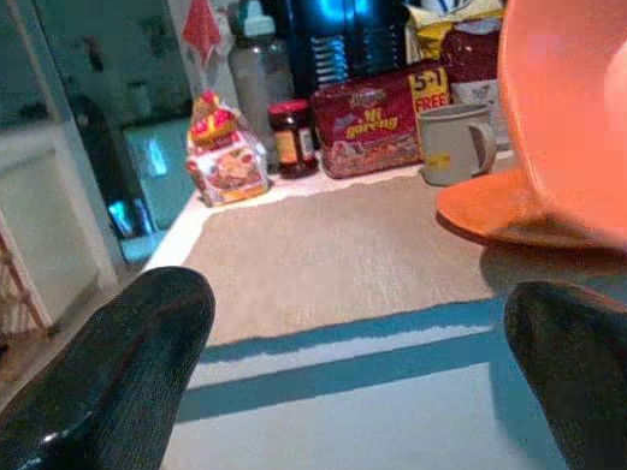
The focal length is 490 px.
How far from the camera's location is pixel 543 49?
27.2 cm

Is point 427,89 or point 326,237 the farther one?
point 427,89

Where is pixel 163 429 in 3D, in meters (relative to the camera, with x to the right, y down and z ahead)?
(-0.024, 0.031, 0.078)

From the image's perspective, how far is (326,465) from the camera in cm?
40.8

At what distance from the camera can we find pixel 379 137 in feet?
2.13

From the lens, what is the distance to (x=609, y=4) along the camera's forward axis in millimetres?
272

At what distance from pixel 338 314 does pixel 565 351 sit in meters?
0.27

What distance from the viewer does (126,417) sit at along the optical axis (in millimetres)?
65

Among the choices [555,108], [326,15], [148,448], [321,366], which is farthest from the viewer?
[326,15]

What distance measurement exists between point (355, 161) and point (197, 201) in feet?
0.76

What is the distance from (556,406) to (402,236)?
0.37 metres

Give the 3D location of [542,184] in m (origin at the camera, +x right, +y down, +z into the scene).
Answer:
(0.118, -0.026, 0.251)

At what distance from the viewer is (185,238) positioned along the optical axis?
56.9cm

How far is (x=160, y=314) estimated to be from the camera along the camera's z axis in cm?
7.7

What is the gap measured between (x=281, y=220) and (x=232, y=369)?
0.792ft

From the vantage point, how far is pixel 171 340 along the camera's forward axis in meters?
0.08

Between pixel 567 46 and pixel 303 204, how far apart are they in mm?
363

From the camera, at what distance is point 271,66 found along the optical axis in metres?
0.72

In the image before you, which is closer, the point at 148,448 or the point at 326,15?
the point at 148,448

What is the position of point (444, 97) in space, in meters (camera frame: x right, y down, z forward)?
(0.171, -0.179, 0.640)

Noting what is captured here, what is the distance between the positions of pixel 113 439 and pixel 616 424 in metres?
0.07

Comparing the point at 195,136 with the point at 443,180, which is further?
the point at 195,136

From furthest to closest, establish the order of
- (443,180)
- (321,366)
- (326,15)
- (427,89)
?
(326,15), (427,89), (443,180), (321,366)
